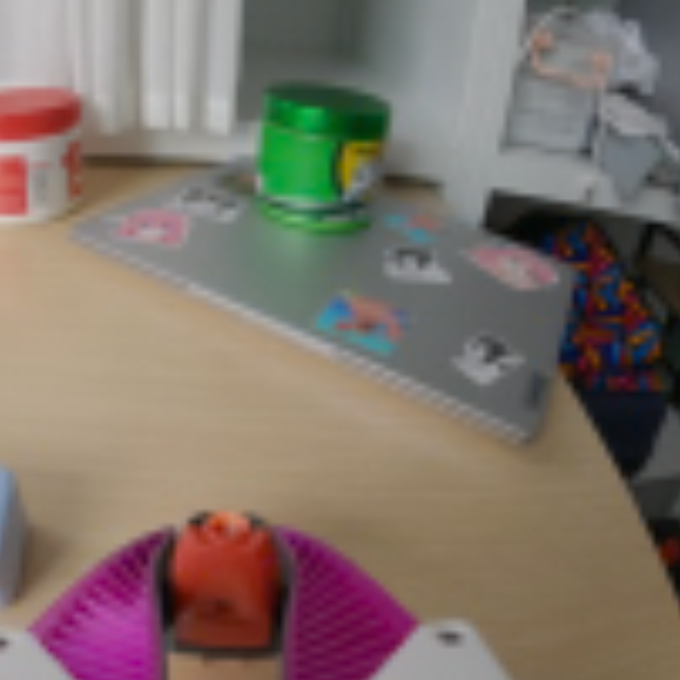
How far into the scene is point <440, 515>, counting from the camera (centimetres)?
approximately 23.8 centimetres

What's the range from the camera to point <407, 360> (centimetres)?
approximately 29.9 centimetres

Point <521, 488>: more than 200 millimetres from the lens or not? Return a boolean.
true

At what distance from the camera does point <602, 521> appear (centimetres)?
approximately 24.7 centimetres

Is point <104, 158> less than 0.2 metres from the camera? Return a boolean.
false

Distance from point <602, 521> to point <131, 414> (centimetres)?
approximately 22.6 centimetres

